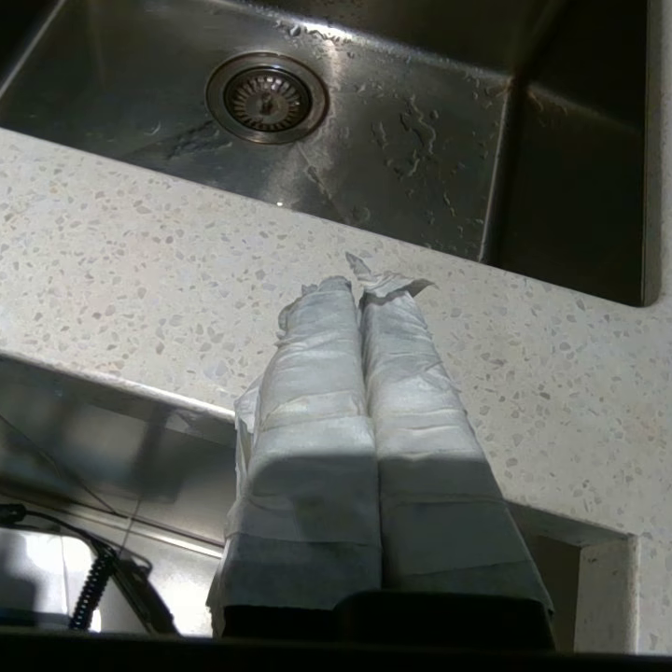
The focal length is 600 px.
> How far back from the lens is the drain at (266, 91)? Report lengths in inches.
~23in.
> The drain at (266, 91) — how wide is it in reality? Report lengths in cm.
~12cm.
